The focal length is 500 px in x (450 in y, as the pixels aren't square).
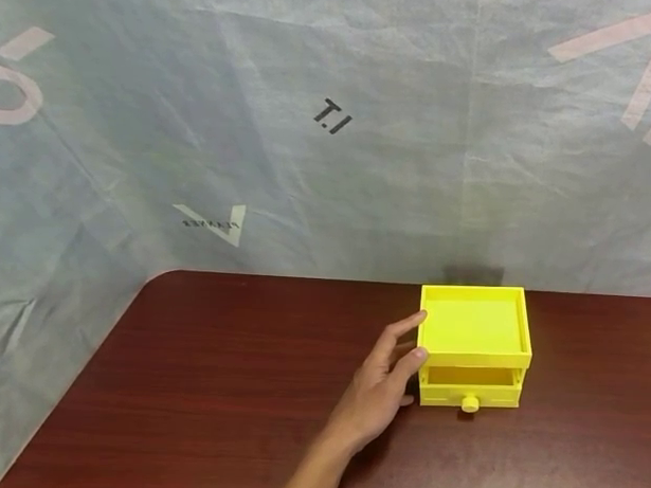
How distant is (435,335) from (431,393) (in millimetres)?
89

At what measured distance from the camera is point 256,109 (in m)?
0.49

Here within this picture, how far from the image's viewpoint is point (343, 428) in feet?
1.45

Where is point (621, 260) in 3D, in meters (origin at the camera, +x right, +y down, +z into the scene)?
(0.368, 0.022, 0.567)

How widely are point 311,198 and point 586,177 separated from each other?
293 mm

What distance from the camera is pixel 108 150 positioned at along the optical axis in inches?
24.73

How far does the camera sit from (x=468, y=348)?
1.553 feet

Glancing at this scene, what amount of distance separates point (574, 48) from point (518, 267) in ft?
1.04

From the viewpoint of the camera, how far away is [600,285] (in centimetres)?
61.8

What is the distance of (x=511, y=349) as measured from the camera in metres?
0.46

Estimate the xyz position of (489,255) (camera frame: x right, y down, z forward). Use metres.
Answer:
(0.200, 0.015, 0.598)

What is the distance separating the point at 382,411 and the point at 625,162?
1.136 ft

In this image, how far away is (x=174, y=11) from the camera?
43.7 centimetres

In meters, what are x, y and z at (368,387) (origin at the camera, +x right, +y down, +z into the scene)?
(0.038, 0.146, 0.458)

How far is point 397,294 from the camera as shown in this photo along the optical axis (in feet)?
2.32

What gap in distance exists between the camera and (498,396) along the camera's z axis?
521 millimetres
